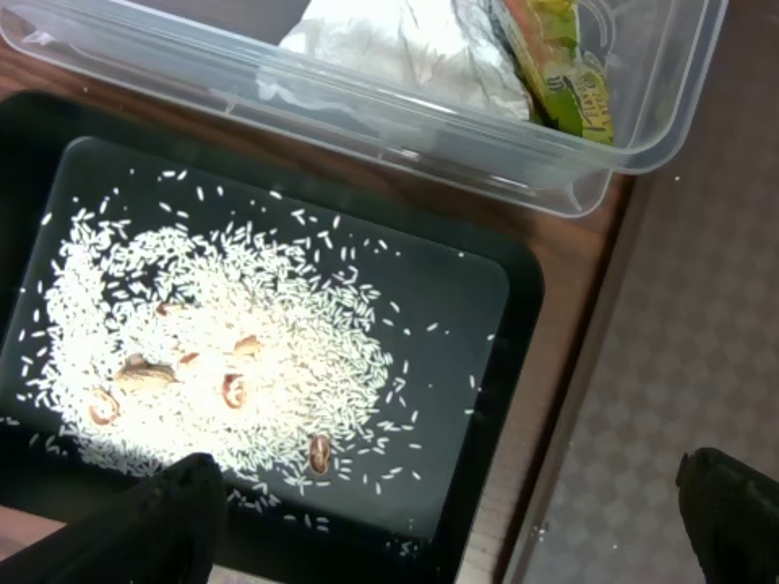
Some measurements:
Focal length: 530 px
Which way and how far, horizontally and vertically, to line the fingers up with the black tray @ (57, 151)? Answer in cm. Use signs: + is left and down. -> (+20.6, -1.8)
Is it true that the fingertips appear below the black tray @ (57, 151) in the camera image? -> yes
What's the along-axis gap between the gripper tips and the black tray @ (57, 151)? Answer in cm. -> 20.8
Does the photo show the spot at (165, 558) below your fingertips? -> yes
